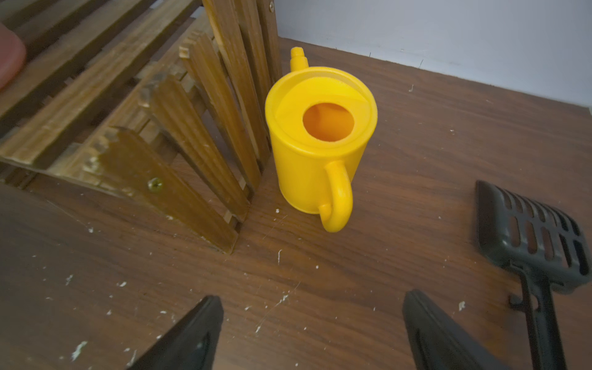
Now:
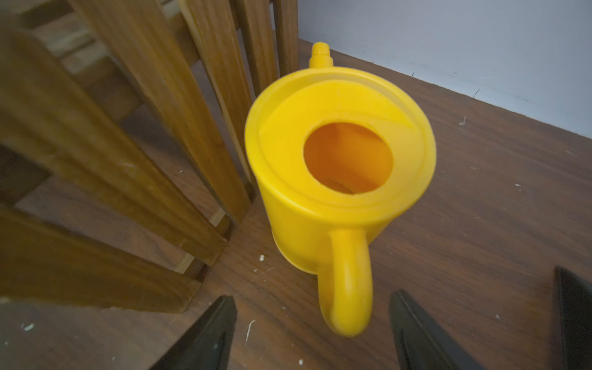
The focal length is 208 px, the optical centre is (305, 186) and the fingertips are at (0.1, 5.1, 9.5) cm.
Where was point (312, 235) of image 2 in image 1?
[314, 171]
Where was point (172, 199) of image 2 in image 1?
[223, 168]
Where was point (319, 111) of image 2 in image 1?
[308, 98]
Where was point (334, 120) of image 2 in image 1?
[317, 102]
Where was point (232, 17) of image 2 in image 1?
[244, 46]
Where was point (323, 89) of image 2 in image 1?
[307, 84]
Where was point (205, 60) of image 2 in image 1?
[231, 76]
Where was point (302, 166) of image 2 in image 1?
[304, 130]
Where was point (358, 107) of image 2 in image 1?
[331, 91]
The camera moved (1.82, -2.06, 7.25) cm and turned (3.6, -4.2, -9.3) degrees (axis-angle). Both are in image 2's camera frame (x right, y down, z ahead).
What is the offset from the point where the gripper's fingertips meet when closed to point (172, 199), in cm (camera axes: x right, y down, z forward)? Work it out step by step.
In image 1: (223, 168)
Lens distortion: small
With the camera's turn undone = (223, 168) rotated by (-3.6, 4.2, 9.3) degrees = (243, 170)
Parallax in x = 243 - 172 = 71 px
Pixels from centre = 243 - 305 = -62 px
Depth = (focal length × move right - pixels from centre × move ahead) / parallax = (208 × 1.82 - (-62) × 7.25) / 71 = (378.56 - (-449.5)) / 71 = 828.06 / 71 = 11.7 cm
Right of the camera = (x - centre x) × depth / focal length = (172 - 305) × 11.7 / 208 = -7.5 cm
Down from the camera = (y - centre y) × depth / focal length = (199 - 186) × 11.7 / 208 = 0.7 cm
From the fingertips = (right, down, depth) - fingertips = (-7.5, 0.7, 11.7) - (0.1, 5.1, 9.5) = (-7.6, -4.4, 2.2) cm
Between the fingers? no
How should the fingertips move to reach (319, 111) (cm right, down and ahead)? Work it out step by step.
In image 1: (308, 98)
Lens distortion: small, but non-square pixels can throw off triangulation
Estimated depth ≈ 10.7 cm
Right of the camera ≈ 0.7 cm
Down from the camera ≈ -3.6 cm
From the fingertips = (right, down, depth) - fingertips = (0.7, -3.6, 10.7) - (0.1, 5.1, 9.5) = (0.6, -8.7, 1.2) cm
Between the fingers? no
